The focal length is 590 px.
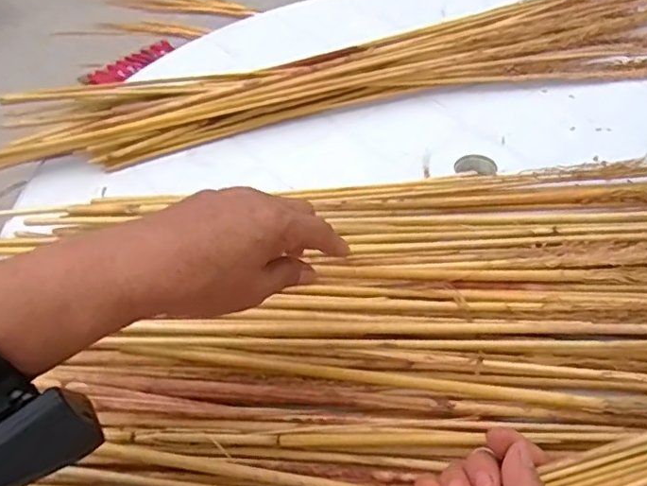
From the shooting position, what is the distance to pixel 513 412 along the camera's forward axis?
37.0 cm

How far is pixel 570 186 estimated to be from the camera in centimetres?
52.2

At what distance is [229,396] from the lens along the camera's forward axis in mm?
415

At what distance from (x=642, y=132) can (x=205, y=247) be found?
1.664 feet

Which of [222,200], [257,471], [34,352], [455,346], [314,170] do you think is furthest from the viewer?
[314,170]

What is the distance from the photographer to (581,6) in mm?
716

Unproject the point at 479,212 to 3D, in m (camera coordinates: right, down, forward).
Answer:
(0.140, -0.027, 0.514)

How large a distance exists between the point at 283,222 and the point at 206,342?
164mm

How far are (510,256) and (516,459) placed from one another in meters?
0.206

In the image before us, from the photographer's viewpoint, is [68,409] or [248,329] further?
[248,329]

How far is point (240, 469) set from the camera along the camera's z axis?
0.374 meters

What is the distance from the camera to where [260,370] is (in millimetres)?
432

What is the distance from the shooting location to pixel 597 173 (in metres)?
0.524

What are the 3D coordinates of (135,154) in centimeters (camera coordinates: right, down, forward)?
(-19.3, -9.1, 64.1)

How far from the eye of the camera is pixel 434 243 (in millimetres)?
486

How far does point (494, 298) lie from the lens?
438 mm

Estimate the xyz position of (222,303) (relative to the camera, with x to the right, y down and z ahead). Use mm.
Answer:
(-50, 31, 304)

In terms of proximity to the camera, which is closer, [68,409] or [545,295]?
[68,409]

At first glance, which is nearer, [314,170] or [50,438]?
[50,438]

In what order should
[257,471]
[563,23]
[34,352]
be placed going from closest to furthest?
[34,352], [257,471], [563,23]

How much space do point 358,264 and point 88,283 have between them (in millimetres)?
240

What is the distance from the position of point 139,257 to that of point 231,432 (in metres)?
0.155

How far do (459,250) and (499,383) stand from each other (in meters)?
0.130
